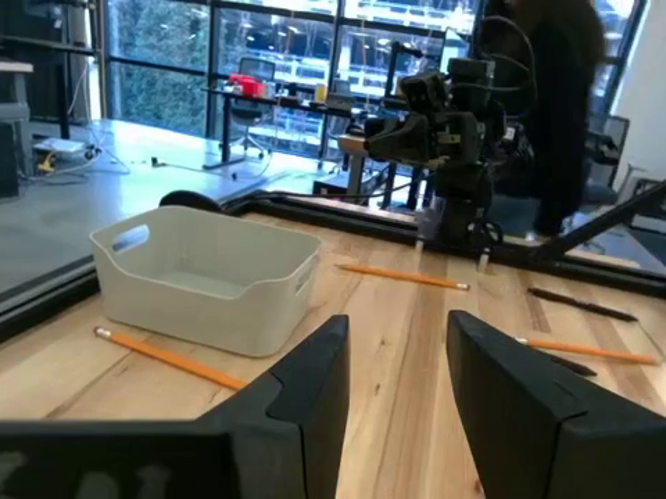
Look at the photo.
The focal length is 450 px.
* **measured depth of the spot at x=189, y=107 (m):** 4.6
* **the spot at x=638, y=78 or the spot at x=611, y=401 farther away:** spot at x=638, y=78
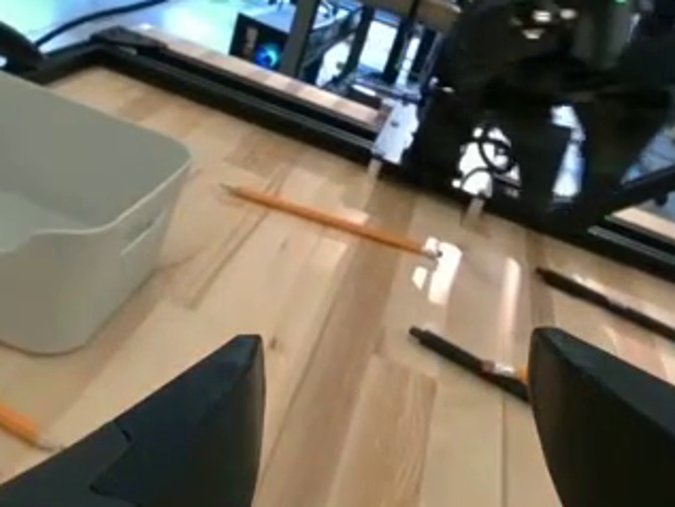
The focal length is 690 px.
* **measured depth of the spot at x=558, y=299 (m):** 0.6
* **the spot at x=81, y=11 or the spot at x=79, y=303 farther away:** spot at x=81, y=11
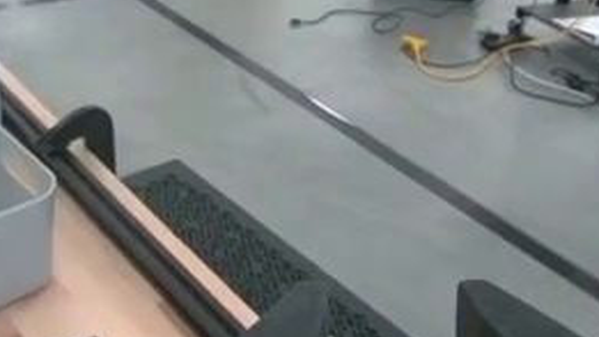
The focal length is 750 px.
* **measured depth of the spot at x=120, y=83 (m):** 2.7
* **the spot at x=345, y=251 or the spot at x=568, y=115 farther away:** spot at x=568, y=115
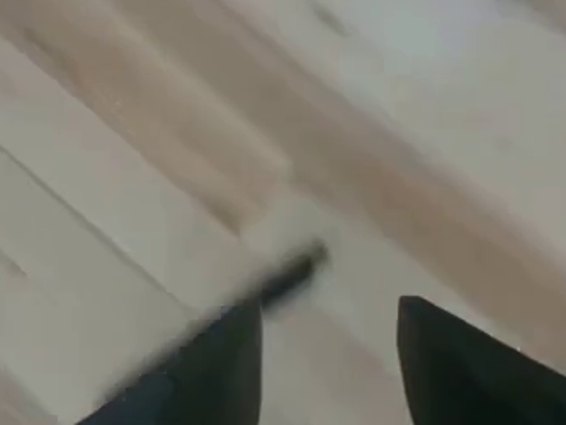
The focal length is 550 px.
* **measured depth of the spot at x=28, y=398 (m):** 0.3
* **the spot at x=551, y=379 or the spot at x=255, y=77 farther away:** spot at x=255, y=77
